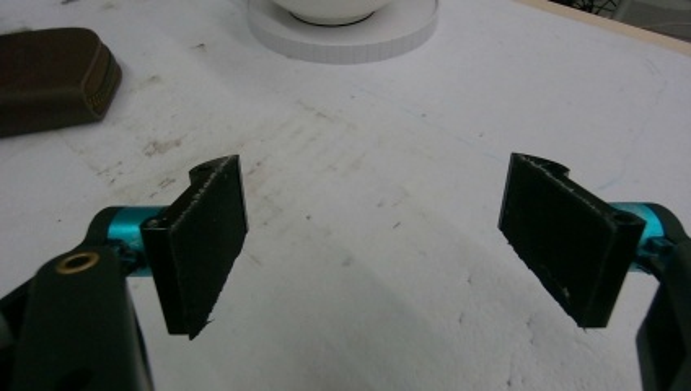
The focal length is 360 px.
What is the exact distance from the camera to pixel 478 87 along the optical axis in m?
0.248

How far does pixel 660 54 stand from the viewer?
0.899 feet

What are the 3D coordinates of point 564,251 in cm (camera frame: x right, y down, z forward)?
(5.3, 1.4, 8.5)

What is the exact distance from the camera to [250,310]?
5.86 inches

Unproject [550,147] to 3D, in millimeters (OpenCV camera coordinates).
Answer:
(123, -29, 211)

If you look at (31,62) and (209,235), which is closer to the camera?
(209,235)

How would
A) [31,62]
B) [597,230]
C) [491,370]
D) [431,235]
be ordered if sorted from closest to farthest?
[597,230] < [491,370] < [431,235] < [31,62]

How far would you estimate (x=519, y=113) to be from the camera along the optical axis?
23.1 centimetres

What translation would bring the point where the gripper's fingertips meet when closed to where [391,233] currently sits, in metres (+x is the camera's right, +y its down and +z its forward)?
(0.014, 0.012, 0.061)

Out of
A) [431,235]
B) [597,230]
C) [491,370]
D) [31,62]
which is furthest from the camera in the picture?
[31,62]

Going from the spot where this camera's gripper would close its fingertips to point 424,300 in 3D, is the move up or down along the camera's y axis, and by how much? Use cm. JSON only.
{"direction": "down", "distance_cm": 3.9}

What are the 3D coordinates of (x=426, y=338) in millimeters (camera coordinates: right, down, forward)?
(33, 58, 142)

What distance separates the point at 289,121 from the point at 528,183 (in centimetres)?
15.9

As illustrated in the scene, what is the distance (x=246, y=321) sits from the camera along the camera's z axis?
0.146 metres

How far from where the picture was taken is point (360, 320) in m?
0.147

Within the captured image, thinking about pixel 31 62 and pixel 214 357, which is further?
pixel 31 62

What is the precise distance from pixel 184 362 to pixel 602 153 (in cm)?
24.3

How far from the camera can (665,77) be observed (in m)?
0.256

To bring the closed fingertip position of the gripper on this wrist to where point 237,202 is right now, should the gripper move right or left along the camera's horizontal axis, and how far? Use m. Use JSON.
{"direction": "left", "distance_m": 0.042}

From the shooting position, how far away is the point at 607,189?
0.191m

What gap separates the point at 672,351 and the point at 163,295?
9.6 centimetres

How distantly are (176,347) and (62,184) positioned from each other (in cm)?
12.2

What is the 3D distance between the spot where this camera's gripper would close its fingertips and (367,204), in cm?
7.2

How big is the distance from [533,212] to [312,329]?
0.311 feet

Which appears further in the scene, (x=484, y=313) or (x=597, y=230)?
(x=484, y=313)

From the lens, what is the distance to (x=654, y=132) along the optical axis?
0.219 m
